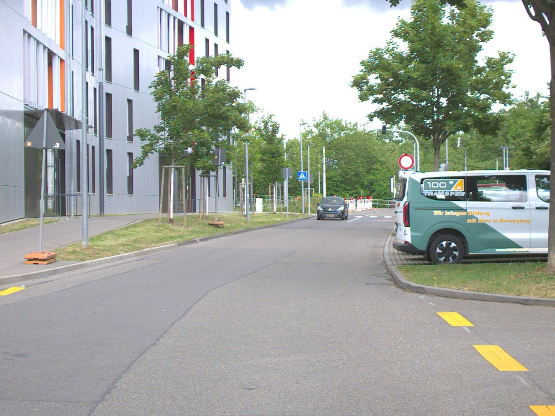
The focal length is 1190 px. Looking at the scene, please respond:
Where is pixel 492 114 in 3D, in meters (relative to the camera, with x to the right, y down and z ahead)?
(7.90, -3.43, 43.76)

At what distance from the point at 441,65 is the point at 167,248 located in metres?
17.8

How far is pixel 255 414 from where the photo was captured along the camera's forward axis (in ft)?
27.5

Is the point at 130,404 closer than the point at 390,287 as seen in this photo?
Yes

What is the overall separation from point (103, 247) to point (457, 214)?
891 centimetres

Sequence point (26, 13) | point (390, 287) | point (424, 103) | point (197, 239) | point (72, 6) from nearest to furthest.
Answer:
point (390, 287), point (197, 239), point (26, 13), point (424, 103), point (72, 6)

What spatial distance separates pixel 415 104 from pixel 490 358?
3586cm

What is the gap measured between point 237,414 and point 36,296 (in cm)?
1003

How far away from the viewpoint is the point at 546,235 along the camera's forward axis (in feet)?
78.6

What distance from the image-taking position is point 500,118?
44.2 metres

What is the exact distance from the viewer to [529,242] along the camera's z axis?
24.0 meters

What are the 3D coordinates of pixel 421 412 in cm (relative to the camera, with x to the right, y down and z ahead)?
(101, 142, 836)

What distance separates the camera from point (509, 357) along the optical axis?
35.8ft

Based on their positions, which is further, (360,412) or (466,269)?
(466,269)

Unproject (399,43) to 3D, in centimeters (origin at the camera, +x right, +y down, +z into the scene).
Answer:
(482, -645, 4699)

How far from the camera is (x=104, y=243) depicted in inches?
1161

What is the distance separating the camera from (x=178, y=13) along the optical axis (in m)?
70.5

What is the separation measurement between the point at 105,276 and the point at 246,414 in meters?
13.7

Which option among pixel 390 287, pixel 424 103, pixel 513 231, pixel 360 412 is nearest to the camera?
pixel 360 412

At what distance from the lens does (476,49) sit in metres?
43.5

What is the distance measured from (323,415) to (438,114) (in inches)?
1441

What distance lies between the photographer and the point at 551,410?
329 inches

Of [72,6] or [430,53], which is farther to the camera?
[72,6]
